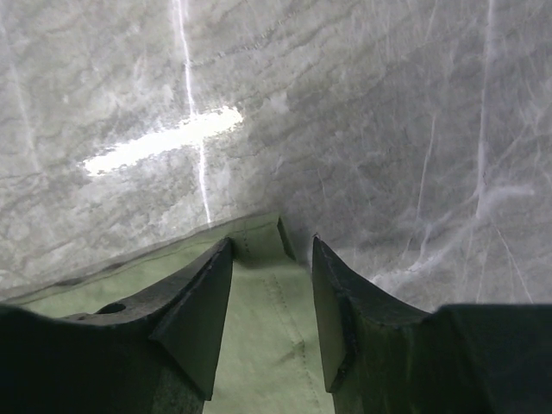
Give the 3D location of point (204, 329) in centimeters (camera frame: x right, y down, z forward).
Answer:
(-2.3, 3.6, 9.8)

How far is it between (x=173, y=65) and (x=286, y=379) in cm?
16.2

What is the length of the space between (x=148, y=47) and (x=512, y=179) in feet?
0.511

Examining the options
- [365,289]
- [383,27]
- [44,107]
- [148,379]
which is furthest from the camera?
[44,107]

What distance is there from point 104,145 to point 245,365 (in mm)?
130

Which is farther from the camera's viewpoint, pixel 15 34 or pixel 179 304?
pixel 15 34

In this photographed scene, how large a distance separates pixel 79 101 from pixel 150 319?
118mm

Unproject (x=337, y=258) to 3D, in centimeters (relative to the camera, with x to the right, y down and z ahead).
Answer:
(1.9, 1.9, 11.8)

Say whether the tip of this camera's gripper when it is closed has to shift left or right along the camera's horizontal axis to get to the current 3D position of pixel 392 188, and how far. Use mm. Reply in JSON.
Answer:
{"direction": "right", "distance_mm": 52}

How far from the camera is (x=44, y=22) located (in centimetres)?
13.2

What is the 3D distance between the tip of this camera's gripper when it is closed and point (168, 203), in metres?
0.051

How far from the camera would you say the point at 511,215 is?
5.64 inches

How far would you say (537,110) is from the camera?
5.03 inches

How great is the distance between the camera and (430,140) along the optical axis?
0.444 ft

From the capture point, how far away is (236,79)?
13.3 centimetres

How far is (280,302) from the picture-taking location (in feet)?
0.548

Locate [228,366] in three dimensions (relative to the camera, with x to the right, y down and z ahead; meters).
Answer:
(-0.029, 0.087, 0.182)

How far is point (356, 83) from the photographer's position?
130mm

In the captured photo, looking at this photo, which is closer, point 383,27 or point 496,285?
point 383,27

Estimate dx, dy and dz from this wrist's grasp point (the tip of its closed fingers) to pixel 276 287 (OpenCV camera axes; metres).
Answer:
(0.002, 0.021, 0.015)

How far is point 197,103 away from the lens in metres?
0.138

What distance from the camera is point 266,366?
18.0cm

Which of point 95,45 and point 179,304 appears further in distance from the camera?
point 95,45

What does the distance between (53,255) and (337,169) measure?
5.85 inches

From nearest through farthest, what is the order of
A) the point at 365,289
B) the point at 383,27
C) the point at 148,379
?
the point at 148,379, the point at 365,289, the point at 383,27

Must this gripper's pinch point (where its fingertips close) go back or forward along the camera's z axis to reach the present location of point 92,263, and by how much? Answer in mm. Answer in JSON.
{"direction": "forward", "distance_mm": 21}

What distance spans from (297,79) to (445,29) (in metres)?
0.056
